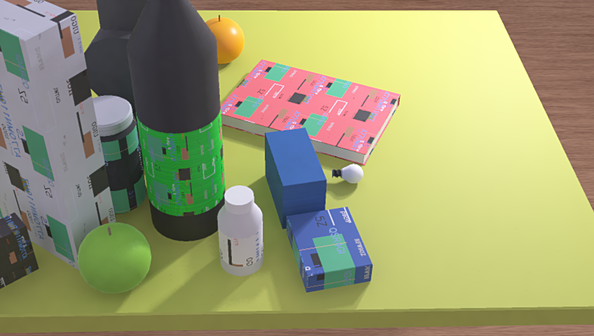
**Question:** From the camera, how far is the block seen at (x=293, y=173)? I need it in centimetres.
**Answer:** 85

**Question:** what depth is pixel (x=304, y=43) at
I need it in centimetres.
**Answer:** 119

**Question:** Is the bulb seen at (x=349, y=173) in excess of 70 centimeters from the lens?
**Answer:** yes

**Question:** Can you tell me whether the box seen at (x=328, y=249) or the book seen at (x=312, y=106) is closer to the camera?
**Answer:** box

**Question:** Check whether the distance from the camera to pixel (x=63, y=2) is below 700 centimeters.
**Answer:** yes

